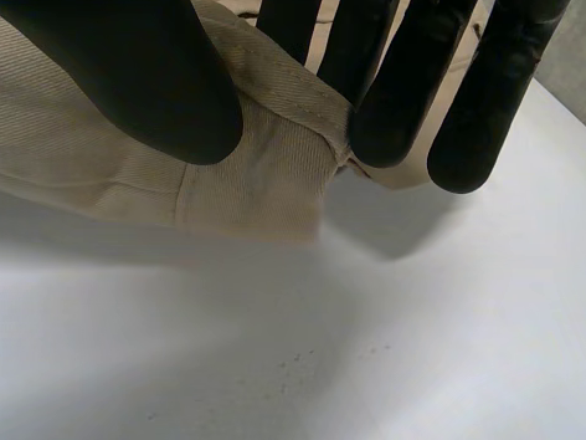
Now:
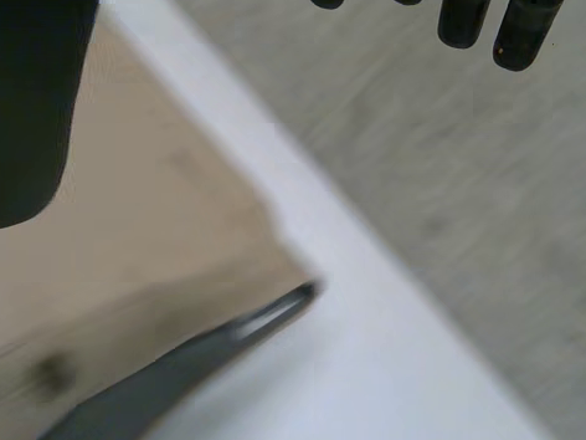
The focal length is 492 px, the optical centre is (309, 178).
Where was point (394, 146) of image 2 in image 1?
out of view
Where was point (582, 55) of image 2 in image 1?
out of view
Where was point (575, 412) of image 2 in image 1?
out of view
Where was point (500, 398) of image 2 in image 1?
out of view
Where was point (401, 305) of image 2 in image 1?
out of view
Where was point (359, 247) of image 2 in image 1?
out of view
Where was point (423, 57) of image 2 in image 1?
out of view
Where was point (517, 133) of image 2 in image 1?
out of view
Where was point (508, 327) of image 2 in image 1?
out of view
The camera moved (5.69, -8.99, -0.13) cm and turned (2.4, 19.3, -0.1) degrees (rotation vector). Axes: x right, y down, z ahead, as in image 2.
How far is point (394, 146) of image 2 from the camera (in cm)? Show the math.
Same point in image 1: out of view, so can't triangulate
Depth: about 65.7 cm
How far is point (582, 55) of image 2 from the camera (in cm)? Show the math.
Same point in image 1: out of view, so can't triangulate
Depth: about 55.0 cm
